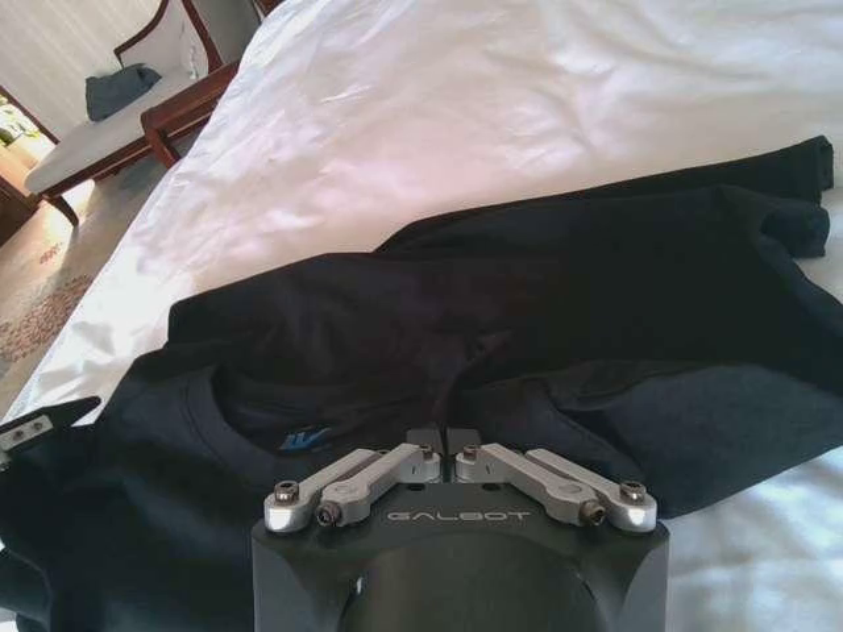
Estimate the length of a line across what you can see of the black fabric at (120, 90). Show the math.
Physical size ≈ 44.6 cm
Opposite edges: (86, 101), (157, 80)
Size in the image = √((157 − 86)² + (101 − 80)²) = 74 px
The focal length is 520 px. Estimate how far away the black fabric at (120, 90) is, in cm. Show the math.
Distance from the camera = focal length × physical size ÷ size in the image = 520 × 44.6 ÷ 74 = 313.4 cm
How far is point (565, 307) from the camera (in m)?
0.316
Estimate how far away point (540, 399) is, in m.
0.250
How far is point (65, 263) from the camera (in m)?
2.945
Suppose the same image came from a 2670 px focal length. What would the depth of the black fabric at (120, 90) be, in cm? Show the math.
Distance from the camera = focal length × physical size ÷ size in the image = 2670 × 44.6 ÷ 74 = 1609.2 cm
